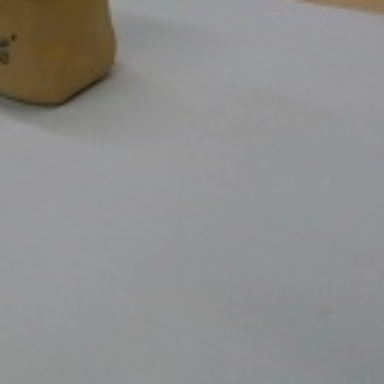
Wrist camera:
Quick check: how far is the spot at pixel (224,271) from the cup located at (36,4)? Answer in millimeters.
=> 157 millimeters
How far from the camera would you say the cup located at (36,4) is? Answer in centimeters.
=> 29.5 centimeters
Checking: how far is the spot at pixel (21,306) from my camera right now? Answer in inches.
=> 8.4 inches
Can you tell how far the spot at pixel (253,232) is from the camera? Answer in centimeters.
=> 24.5 centimeters
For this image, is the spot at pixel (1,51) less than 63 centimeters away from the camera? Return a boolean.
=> true
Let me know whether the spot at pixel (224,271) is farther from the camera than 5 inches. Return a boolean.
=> true
